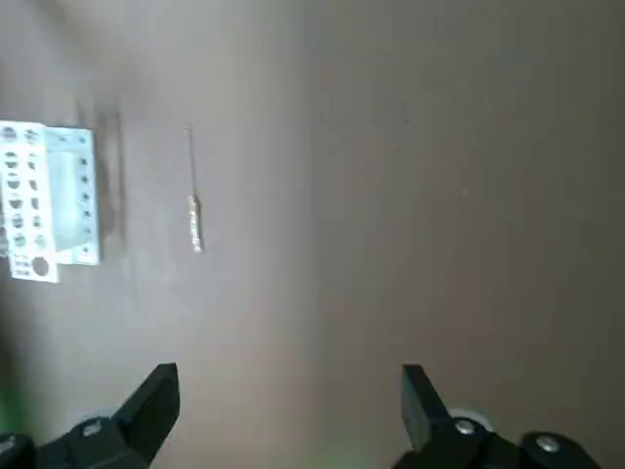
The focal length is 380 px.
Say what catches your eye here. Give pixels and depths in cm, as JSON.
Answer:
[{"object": "thin tan test tube brush", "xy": [193, 209], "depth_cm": 59.3}]

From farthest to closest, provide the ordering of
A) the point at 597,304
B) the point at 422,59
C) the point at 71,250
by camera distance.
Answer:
1. the point at 71,250
2. the point at 597,304
3. the point at 422,59

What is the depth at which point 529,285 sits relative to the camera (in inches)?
21.94

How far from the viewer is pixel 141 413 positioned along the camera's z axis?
109 mm

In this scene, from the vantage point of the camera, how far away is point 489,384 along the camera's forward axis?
0.593m

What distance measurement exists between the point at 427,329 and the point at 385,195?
22.0 cm

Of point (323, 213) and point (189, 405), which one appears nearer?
point (323, 213)

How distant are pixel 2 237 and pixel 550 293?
800mm

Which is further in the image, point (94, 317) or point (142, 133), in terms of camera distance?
point (94, 317)

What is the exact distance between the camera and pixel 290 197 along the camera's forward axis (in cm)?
57.3

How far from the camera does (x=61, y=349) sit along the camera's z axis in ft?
2.208

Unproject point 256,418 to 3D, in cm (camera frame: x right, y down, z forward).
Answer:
(-10.0, 31.8, 65.4)

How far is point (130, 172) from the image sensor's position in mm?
593

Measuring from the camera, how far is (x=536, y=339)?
0.571 m

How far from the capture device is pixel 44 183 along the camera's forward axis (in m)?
0.509

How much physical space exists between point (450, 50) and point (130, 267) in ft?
1.929

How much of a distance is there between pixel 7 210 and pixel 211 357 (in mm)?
370

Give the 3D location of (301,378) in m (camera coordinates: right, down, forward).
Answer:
(-0.021, 0.238, 0.629)
